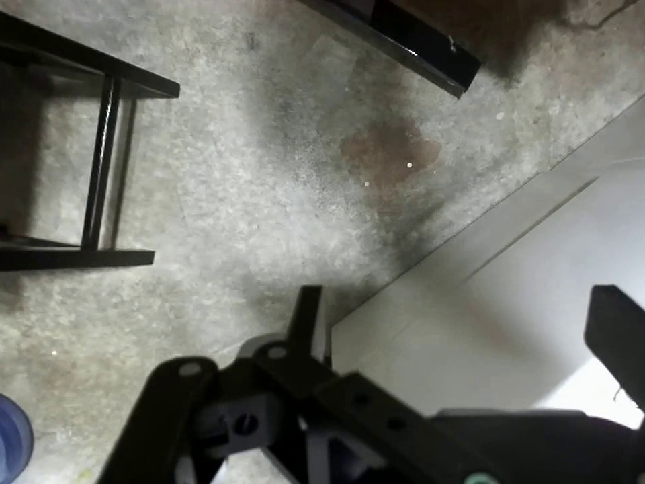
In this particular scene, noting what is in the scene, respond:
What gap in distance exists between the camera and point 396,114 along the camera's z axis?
4.159ft

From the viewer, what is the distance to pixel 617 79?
1249 millimetres

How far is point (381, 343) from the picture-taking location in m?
0.922

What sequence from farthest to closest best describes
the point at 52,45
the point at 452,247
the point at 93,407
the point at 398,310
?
the point at 93,407
the point at 452,247
the point at 398,310
the point at 52,45

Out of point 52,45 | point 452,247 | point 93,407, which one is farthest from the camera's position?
point 93,407

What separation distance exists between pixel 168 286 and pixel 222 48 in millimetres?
617

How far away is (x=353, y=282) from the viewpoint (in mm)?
1308

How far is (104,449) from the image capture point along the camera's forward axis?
133.8 cm

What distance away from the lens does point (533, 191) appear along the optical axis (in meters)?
1.149

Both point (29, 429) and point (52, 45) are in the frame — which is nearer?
point (52, 45)

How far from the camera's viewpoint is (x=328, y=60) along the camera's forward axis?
1256mm

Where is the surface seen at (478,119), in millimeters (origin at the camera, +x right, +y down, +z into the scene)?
(410, -323, 1268)

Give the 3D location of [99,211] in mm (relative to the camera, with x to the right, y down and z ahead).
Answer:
(-446, -61, 1034)

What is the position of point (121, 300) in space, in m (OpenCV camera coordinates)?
(-0.513, 0.152, 1.315)

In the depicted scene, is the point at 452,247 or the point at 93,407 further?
the point at 93,407

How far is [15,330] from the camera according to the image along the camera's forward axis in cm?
132.5

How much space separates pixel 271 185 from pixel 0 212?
673mm

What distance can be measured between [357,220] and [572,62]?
703 millimetres

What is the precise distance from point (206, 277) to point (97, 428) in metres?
0.488

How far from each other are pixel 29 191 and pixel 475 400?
121.4cm

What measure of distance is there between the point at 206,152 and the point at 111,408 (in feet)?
2.329

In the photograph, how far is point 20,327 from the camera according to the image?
4.343 feet

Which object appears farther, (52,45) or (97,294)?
(97,294)
